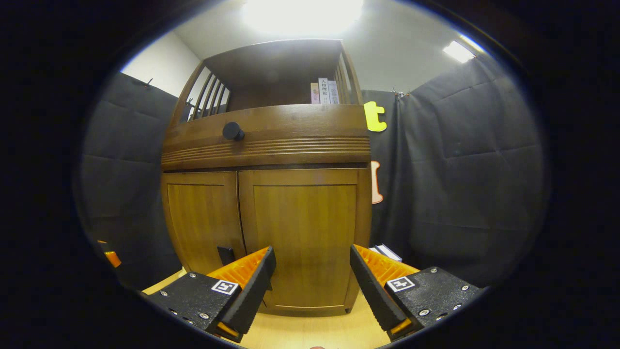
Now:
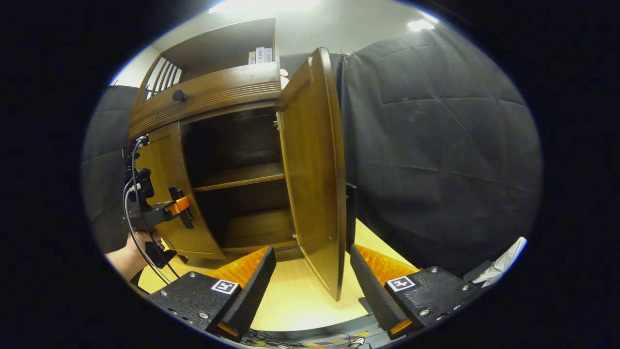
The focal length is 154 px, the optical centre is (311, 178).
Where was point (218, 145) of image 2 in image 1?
hidden
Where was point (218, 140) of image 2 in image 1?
hidden
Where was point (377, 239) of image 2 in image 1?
hidden
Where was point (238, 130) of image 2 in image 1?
hidden
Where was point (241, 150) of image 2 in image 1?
hidden
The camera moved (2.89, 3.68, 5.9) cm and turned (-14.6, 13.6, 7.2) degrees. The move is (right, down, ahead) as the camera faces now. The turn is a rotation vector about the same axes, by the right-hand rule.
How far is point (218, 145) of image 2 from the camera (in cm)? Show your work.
Same point in image 1: hidden, so can't triangulate
Depth ≈ 61.5 cm
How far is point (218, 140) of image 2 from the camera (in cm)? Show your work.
Same point in image 1: hidden, so can't triangulate
Depth ≈ 60.9 cm
